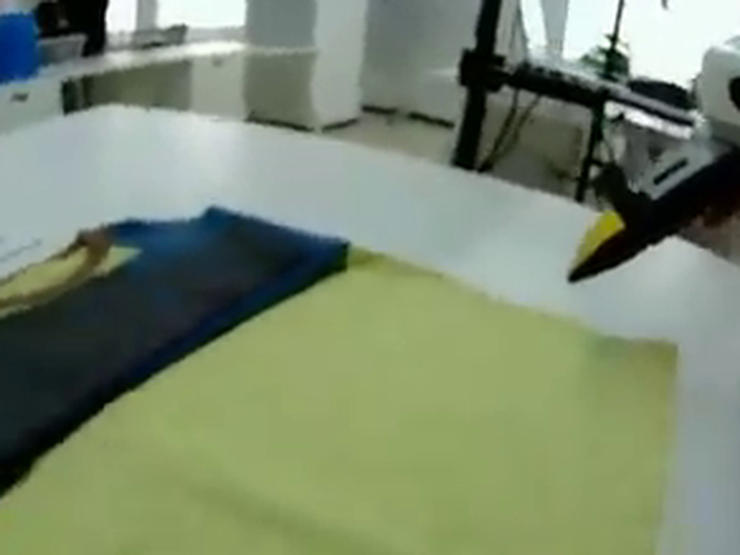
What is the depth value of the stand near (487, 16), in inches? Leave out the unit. 29.9
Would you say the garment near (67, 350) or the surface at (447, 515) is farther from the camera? garment near (67, 350)
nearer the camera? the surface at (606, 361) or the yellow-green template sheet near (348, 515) yellow-green template sheet near (348, 515)
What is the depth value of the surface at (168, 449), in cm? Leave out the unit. 21.3
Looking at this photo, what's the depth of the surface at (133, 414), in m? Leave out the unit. 0.230
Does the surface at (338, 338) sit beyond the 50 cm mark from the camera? no
